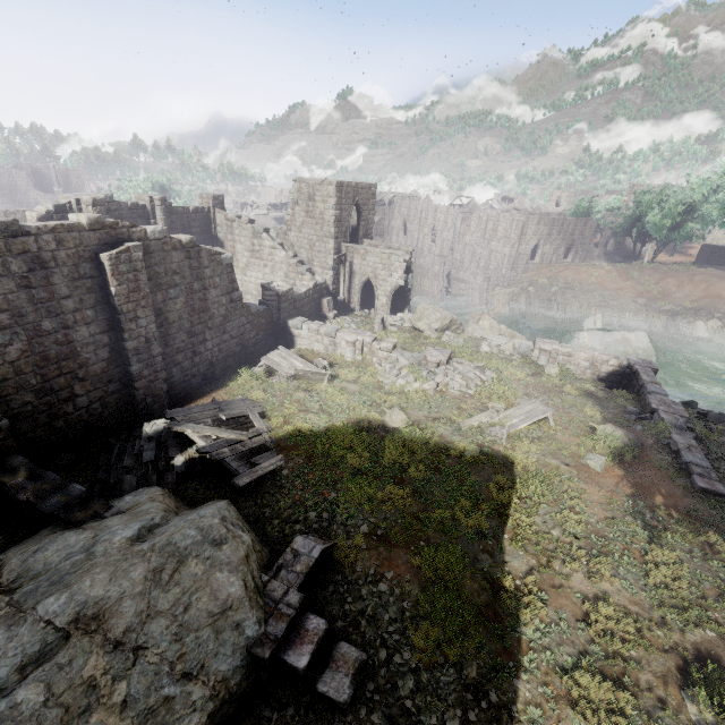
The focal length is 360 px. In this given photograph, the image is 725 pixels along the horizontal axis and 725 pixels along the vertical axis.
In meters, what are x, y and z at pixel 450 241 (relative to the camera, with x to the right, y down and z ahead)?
(13.49, -18.53, 55.69)

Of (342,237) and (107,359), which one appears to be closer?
(107,359)

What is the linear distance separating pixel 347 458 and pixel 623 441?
10018mm

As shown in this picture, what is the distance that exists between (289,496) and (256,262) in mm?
20482

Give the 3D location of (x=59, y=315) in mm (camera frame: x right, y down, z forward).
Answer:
(-9313, -1445, 11141)

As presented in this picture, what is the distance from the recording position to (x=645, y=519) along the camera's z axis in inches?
404

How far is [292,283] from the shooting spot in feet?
86.5

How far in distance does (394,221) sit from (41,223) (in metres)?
63.3

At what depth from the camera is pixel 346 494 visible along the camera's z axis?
1088 cm

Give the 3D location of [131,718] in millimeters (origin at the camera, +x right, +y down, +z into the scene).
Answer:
(-3495, 5402, 5496)

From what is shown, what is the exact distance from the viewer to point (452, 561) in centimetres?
858

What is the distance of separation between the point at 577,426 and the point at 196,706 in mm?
14564

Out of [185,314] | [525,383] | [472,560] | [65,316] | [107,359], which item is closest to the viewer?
[472,560]

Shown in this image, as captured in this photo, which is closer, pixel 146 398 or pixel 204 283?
pixel 146 398

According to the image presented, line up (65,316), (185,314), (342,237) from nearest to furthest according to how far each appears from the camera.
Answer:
(65,316) → (185,314) → (342,237)

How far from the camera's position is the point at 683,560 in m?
9.13

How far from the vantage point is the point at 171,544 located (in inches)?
287

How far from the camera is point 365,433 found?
13.6 meters

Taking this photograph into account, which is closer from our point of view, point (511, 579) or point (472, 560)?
point (511, 579)

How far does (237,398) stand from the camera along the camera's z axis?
16.3 m

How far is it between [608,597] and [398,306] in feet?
87.0

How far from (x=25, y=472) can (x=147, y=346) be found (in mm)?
5468

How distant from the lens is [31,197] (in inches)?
2623
